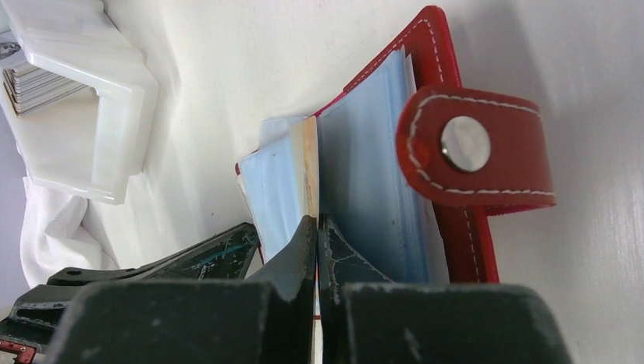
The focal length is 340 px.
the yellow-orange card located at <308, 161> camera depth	5.3 in
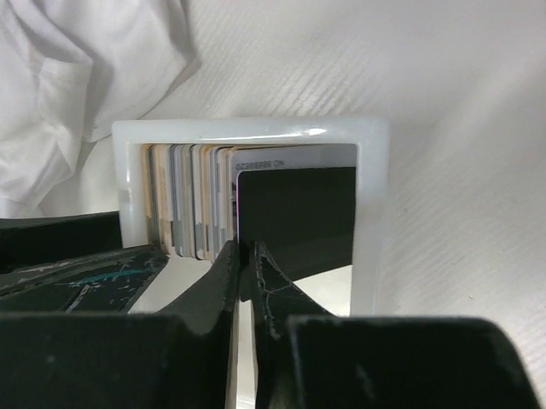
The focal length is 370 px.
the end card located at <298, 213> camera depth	6.1 in
